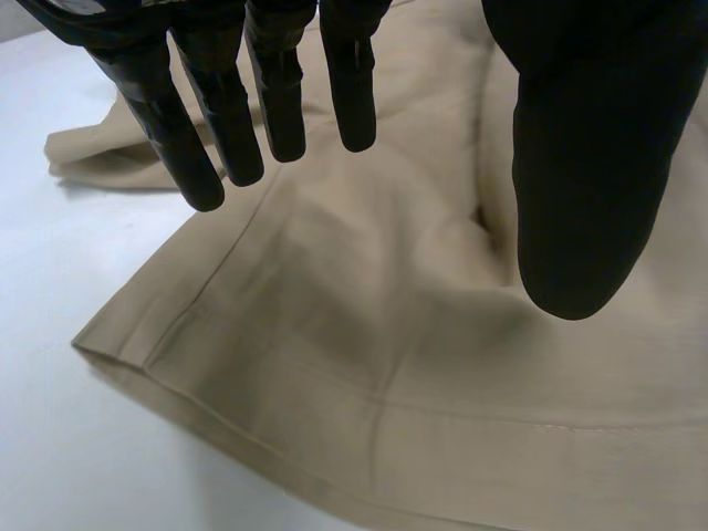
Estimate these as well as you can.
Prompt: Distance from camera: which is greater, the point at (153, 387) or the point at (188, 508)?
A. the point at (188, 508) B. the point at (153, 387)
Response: B

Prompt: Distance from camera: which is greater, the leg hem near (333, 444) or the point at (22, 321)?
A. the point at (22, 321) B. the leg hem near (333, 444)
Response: A

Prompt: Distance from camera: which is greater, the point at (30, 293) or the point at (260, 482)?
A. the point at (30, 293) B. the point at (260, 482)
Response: A

